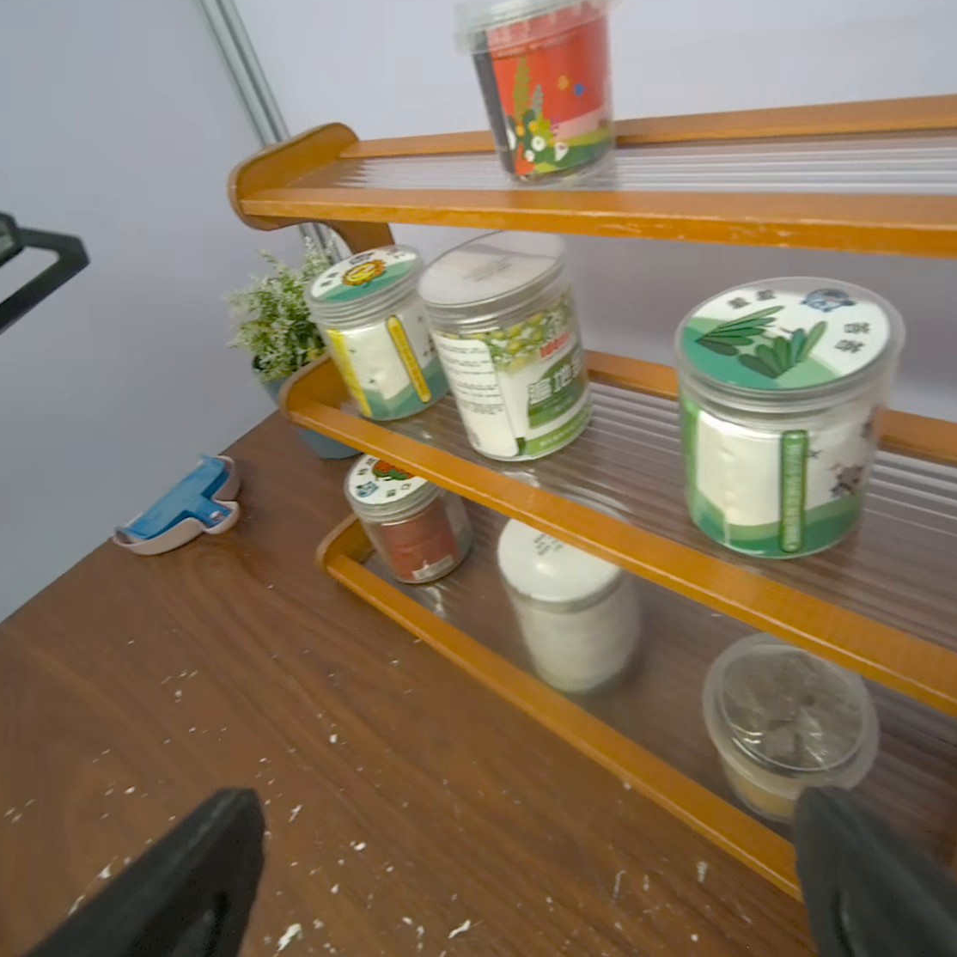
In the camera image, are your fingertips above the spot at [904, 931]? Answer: Yes.
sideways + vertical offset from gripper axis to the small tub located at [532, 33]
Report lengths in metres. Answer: Move the gripper 0.01 m right and 0.14 m up.
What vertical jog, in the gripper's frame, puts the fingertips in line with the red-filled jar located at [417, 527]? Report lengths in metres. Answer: You'd move 0.14 m down.
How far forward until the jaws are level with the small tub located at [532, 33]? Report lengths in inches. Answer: Looks like 8 in.
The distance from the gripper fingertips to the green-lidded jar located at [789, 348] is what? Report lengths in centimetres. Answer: Estimated at 20 cm.
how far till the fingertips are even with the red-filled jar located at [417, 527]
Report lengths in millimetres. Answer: 339 mm from the fingertips.
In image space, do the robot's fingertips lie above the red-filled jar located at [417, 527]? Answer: No.
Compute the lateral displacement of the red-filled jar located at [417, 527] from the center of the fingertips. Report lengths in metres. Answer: Best guess: 0.07 m left.
